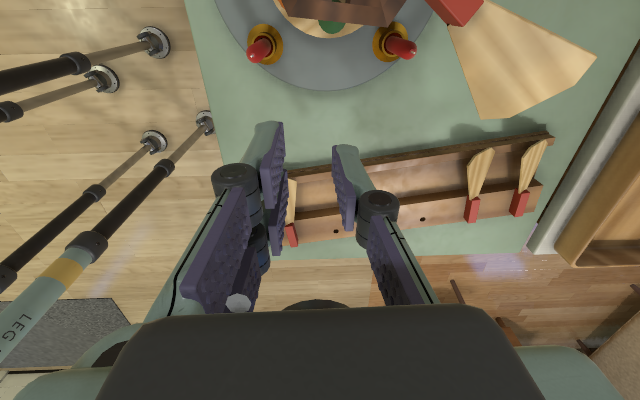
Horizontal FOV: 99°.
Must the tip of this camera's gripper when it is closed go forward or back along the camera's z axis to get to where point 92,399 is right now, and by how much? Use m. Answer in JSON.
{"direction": "back", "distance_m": 0.097}

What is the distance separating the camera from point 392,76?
1.091 ft

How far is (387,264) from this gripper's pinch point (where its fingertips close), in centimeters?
6.5

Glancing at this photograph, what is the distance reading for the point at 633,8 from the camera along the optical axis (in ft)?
0.985

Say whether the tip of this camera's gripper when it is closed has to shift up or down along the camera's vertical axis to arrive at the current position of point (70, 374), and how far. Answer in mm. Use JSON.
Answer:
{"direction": "down", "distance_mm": 35}

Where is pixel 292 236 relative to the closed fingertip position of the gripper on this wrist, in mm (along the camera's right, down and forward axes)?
(-37, 66, 284)

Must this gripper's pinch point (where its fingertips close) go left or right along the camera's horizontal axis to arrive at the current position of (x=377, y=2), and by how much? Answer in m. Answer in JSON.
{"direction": "right", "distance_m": 0.032}

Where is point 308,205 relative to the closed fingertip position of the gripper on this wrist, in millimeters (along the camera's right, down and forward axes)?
(-13, 19, 296)

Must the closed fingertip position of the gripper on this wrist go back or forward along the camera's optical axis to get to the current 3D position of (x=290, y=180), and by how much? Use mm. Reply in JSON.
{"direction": "forward", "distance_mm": 247}

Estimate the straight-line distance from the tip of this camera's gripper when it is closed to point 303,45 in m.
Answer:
0.224

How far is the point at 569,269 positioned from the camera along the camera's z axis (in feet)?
5.627

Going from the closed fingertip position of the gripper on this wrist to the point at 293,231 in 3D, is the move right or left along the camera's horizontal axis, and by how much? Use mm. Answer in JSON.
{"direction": "left", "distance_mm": 35}

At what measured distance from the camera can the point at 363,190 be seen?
0.352 feet

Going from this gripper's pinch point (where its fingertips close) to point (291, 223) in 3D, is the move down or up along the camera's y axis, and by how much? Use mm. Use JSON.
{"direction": "down", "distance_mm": 46}

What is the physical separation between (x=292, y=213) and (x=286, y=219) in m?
0.012

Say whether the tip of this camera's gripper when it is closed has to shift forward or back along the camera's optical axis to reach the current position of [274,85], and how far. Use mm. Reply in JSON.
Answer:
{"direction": "forward", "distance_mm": 202}

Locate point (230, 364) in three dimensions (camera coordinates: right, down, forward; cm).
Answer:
(-0.6, 1.2, 1.9)

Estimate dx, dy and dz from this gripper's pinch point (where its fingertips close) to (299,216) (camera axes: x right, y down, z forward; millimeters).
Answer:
(-27, 36, 294)

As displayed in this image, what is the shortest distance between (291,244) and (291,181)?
105 millimetres
